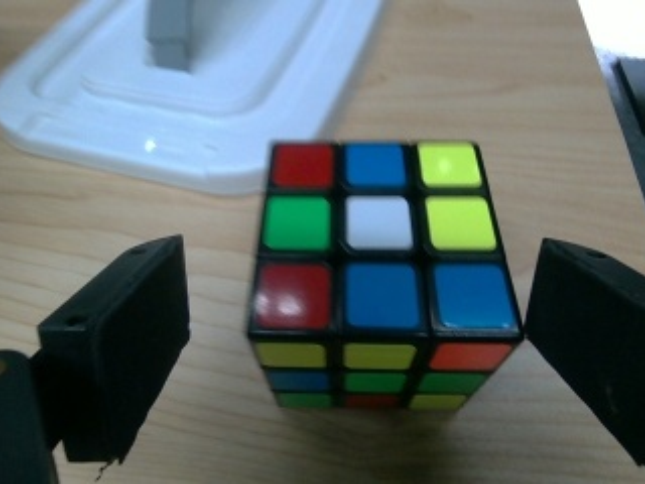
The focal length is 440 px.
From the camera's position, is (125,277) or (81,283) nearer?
(125,277)

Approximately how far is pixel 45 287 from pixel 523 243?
0.18m

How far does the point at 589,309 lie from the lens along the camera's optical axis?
0.08 metres

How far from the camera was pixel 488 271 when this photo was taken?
9.6cm

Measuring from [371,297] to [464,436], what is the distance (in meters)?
0.07

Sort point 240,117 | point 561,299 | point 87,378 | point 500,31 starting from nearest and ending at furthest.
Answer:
point 87,378, point 561,299, point 240,117, point 500,31

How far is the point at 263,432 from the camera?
0.13 metres

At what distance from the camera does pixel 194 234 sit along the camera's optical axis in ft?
0.56

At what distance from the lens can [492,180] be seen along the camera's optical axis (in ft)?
0.60

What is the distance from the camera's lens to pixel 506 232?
0.17 meters

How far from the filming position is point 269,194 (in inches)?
4.28

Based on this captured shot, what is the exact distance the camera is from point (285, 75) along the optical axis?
21.3cm

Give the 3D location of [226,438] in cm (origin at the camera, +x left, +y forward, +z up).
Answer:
(2.8, 12.9, -5.8)

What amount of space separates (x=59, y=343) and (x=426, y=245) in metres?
0.07

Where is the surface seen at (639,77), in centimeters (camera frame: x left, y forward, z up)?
(-84.6, 117.5, 43.9)

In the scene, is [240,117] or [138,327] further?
[240,117]

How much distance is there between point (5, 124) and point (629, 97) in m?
1.39
